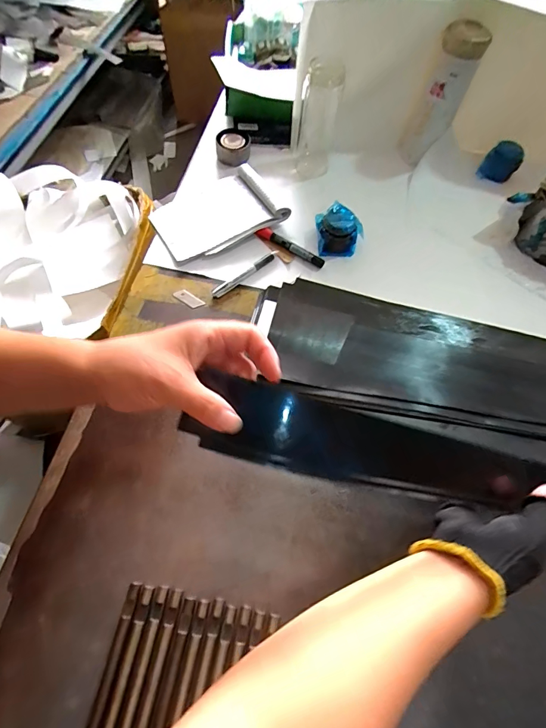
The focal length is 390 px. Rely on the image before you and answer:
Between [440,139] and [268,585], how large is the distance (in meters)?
0.78

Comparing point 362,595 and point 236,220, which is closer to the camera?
point 362,595

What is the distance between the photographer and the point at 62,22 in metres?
1.20

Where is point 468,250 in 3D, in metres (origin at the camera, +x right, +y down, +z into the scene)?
(0.334, -0.194, 0.660)

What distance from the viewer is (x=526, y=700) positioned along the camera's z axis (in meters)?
0.39

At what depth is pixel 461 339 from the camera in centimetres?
57.0

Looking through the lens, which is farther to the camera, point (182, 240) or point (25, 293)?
point (25, 293)

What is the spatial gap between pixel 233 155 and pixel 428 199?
35.5 centimetres

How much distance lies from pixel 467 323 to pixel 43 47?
4.872 feet

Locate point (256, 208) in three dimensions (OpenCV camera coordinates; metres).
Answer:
(-0.027, -0.259, 0.645)

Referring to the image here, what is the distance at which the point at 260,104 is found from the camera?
27.90 inches

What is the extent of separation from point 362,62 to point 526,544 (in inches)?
26.10

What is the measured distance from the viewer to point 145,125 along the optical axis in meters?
1.56

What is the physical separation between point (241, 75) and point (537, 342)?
722 mm

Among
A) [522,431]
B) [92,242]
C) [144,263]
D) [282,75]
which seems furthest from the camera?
[92,242]

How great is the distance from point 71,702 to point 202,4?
6.416ft

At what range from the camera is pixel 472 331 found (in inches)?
22.70

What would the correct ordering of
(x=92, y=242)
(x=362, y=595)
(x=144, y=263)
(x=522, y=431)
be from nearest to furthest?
(x=362, y=595) < (x=522, y=431) < (x=144, y=263) < (x=92, y=242)

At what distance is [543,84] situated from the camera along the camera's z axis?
0.67 meters

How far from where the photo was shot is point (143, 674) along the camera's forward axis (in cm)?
37.7

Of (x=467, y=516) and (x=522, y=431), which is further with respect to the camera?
(x=522, y=431)

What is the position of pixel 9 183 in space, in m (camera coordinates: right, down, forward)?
(-0.598, -0.410, 0.878)

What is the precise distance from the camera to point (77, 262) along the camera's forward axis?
2.893 feet
